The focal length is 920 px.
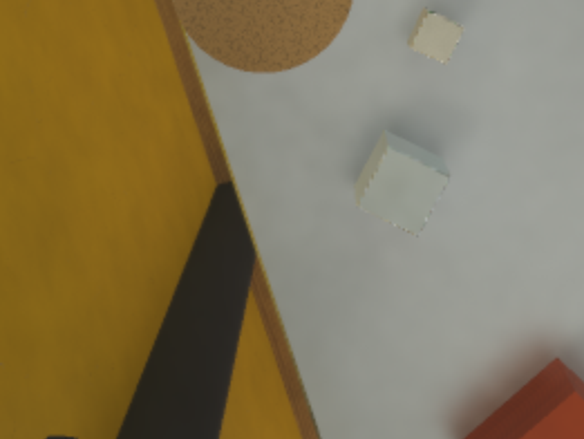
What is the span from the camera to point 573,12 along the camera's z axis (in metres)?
0.438

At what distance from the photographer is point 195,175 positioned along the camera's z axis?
46.13 inches

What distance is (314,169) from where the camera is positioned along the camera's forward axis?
46.9cm

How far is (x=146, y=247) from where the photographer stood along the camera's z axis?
2.910ft

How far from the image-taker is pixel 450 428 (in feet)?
1.685

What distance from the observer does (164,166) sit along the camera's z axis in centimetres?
103.0

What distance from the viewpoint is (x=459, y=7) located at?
0.439m
